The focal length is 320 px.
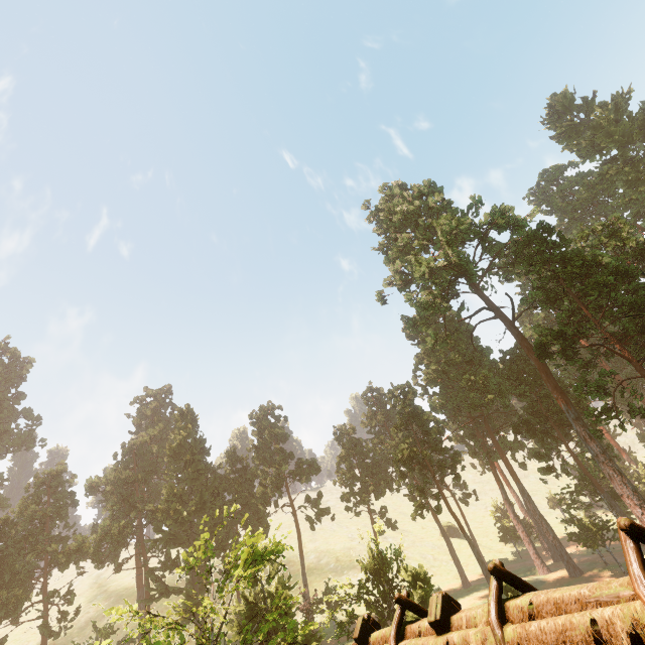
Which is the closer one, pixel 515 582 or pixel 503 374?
pixel 515 582

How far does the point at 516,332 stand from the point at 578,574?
25.0 meters

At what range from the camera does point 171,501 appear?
144 feet

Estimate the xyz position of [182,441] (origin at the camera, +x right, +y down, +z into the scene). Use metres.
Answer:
(-20.96, 17.94, 48.44)

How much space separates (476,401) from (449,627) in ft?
139

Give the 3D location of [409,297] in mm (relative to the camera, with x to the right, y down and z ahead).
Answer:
(9714, -2751, 35938)

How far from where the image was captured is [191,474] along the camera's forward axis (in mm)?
45062

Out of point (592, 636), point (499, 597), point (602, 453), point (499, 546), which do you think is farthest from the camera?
point (499, 546)

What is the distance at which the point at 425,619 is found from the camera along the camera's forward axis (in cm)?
496

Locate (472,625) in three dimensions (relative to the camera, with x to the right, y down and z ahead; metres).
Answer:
(1.89, 3.82, 4.07)

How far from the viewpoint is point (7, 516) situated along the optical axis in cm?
3759

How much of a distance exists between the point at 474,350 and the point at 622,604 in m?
46.9

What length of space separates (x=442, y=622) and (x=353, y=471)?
46291 millimetres

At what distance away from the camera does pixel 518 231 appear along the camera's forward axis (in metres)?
33.9

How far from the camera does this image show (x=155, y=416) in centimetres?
5769

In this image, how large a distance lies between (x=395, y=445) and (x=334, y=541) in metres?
34.0

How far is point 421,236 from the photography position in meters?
42.1

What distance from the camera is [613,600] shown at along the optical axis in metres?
3.04

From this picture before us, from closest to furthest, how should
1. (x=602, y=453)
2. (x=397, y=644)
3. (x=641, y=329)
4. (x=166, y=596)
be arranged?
(x=397, y=644) → (x=641, y=329) → (x=602, y=453) → (x=166, y=596)

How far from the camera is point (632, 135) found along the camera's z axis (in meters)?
55.0

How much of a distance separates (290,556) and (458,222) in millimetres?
71970

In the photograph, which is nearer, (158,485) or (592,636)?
(592,636)

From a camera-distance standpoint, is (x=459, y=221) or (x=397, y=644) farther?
(x=459, y=221)
